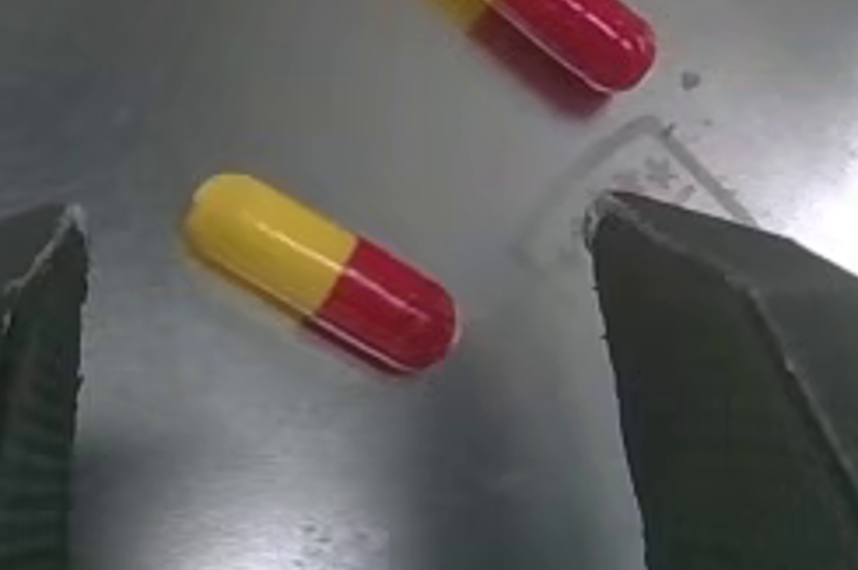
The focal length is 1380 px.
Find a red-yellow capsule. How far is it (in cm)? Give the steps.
Location: (334, 278)
Endpoints: (195, 202), (448, 344)
Size in the image = sqrt((448 - 195)^2 + (344 - 202)^2) = 290 px
True size ≈ 2.3 cm
Depth = focal length * true size / size in the image = 1380 * 2.3 / 290 = 10.9 cm
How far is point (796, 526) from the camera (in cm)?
6.7
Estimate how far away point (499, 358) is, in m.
0.113
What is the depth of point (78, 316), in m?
0.102
